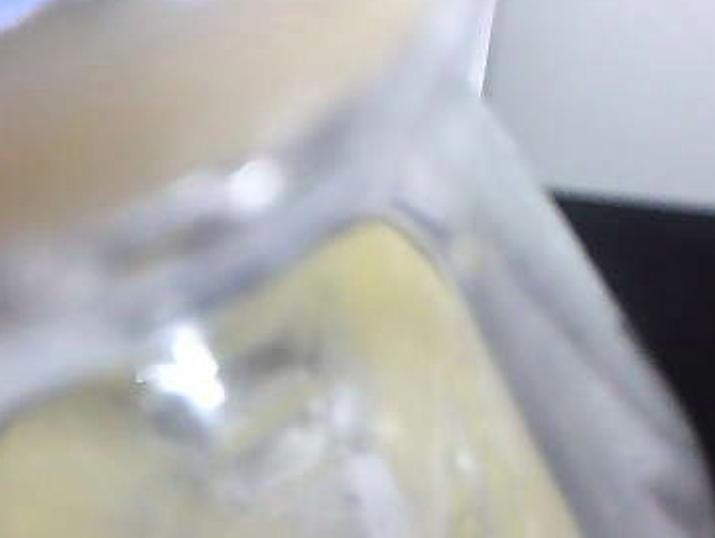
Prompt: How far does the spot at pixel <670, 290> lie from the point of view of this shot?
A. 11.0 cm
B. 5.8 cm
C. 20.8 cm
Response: C.

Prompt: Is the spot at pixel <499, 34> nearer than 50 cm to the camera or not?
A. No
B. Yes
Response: B.

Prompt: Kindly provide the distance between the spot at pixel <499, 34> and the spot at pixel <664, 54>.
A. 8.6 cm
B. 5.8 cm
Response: B.

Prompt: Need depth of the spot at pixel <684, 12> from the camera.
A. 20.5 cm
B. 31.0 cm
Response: B.

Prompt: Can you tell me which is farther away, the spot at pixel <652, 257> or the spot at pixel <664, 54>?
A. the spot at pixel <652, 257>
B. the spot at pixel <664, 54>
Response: B.

